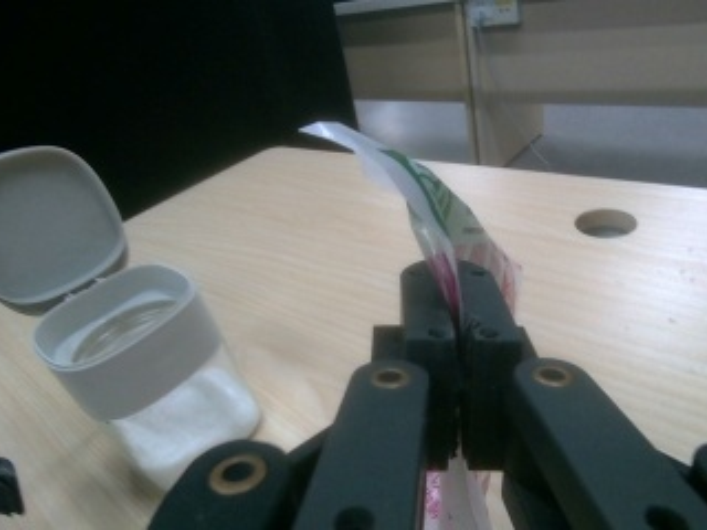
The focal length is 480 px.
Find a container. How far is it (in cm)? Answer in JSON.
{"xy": [129, 345], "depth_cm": 21.4}
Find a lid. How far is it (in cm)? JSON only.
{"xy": [25, 215], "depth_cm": 24.7}
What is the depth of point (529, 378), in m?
0.069
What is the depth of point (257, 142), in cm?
125.7
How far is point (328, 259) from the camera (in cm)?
45.0
